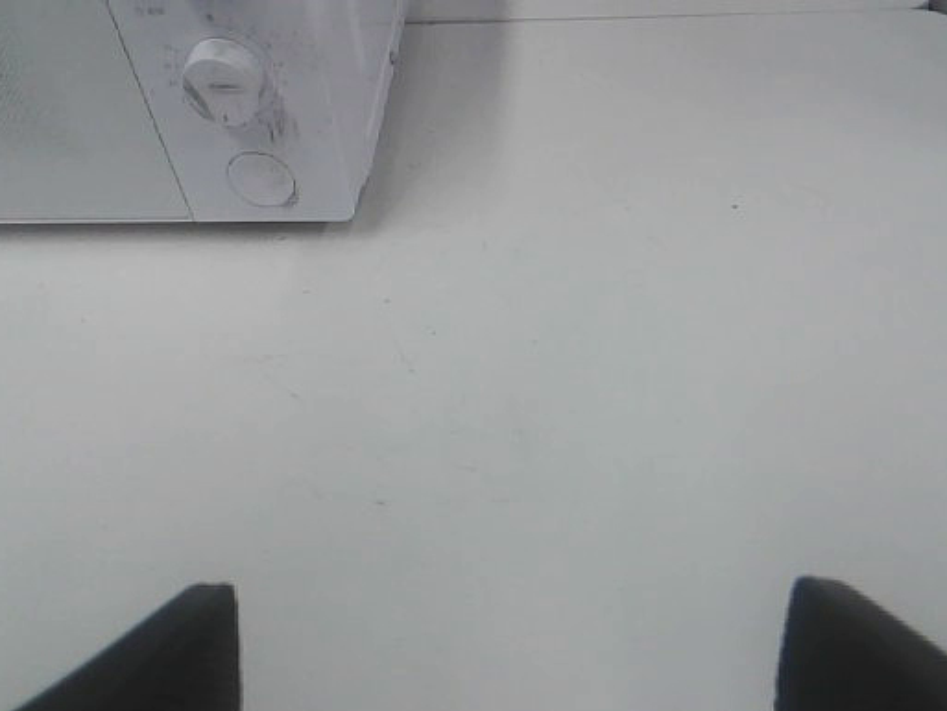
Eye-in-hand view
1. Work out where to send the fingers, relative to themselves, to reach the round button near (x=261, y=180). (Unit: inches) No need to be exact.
left: 5, up: 0, forward: 16
